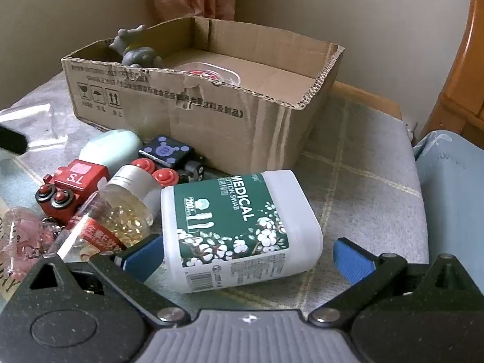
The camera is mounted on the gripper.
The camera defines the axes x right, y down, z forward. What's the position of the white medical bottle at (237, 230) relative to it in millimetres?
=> -6, 27, 132
